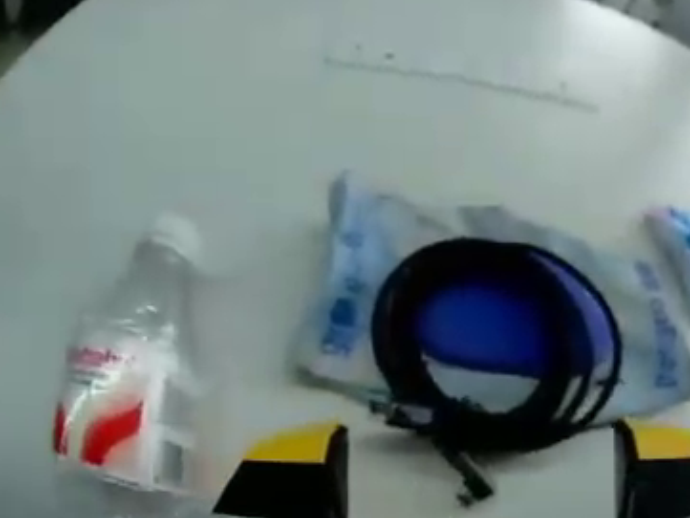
point (511,176) camera range: 27.3 centimeters.
which nearer point (473,383) or point (480,163): Point (473,383).
lens-to-point (520,199) distance: 25.9 centimeters.
excess range of point (679,90) relative to point (234,111): 17.4 centimeters.
sensor-to-point (362,73) distance: 33.8 centimeters.
spatial distance point (234,111) to point (520,199): 22.4 centimeters.
